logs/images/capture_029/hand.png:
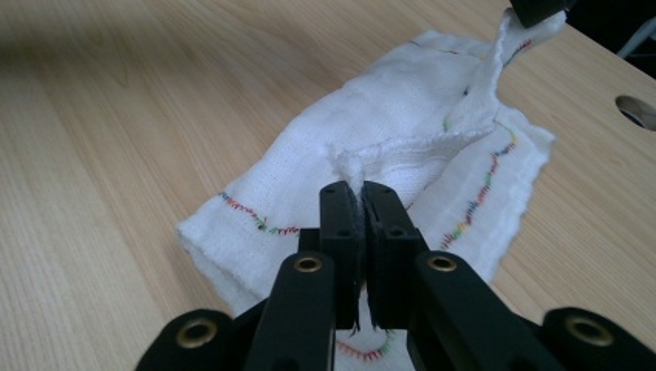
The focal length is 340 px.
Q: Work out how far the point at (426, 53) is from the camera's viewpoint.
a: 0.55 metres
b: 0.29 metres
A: b: 0.29 metres
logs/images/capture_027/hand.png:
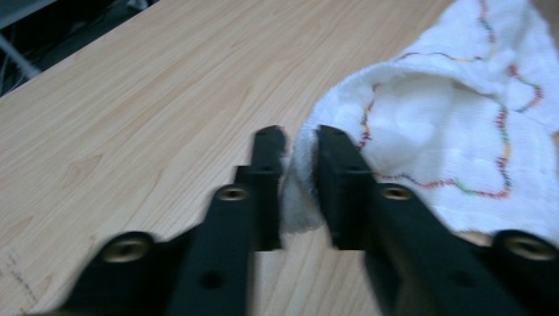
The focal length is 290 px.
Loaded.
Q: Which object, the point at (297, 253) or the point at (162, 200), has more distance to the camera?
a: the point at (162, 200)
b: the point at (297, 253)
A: a: the point at (162, 200)
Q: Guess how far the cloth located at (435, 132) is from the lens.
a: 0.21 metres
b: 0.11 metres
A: a: 0.21 metres
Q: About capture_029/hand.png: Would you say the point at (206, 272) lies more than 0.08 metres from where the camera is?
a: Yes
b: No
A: a: Yes
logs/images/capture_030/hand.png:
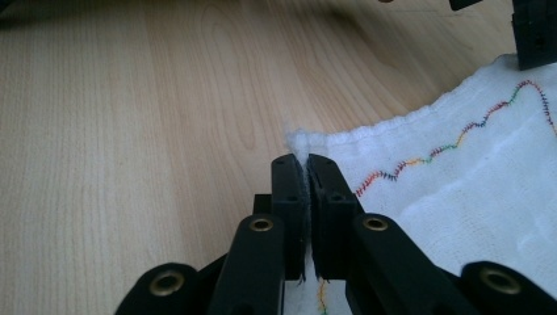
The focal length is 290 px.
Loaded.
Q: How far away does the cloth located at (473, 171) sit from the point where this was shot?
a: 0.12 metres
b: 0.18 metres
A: b: 0.18 metres
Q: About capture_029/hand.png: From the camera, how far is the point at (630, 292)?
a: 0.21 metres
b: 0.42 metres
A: a: 0.21 metres
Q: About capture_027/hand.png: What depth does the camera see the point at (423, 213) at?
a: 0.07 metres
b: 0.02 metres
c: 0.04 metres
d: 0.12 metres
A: a: 0.07 metres
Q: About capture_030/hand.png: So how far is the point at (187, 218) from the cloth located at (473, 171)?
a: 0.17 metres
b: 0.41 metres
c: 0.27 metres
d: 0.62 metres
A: a: 0.17 metres
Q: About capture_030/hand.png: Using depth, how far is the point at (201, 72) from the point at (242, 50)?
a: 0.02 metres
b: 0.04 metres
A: b: 0.04 metres
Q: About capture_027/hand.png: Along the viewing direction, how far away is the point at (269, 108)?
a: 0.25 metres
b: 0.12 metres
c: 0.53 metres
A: a: 0.25 metres
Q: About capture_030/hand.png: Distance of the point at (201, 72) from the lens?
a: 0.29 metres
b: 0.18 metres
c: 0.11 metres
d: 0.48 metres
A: b: 0.18 metres
